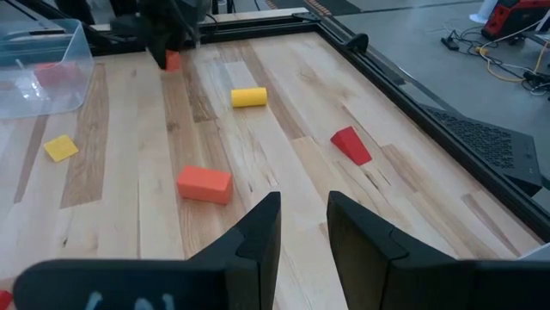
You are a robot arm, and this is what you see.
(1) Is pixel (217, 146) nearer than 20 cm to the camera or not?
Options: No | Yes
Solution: No
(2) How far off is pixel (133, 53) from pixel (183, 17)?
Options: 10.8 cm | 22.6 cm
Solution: 22.6 cm
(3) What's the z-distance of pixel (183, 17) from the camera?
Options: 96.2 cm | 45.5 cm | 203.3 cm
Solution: 45.5 cm
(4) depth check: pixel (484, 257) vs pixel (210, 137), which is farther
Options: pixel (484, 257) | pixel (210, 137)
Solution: pixel (210, 137)
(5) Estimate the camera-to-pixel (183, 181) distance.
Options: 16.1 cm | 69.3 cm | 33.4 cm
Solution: 33.4 cm
